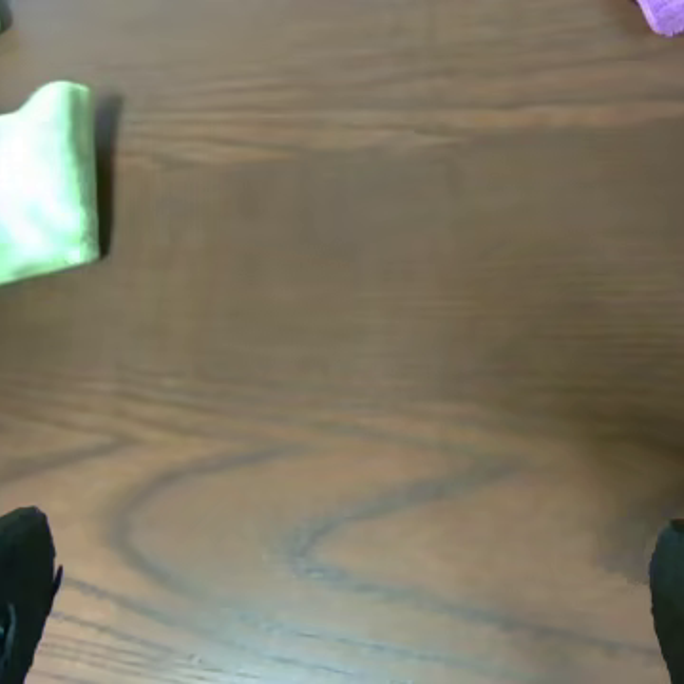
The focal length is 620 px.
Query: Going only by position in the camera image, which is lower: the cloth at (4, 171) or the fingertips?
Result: The fingertips
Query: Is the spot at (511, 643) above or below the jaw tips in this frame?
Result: Below
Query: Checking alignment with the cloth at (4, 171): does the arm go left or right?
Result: Left
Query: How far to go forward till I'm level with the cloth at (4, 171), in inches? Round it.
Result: 13 inches
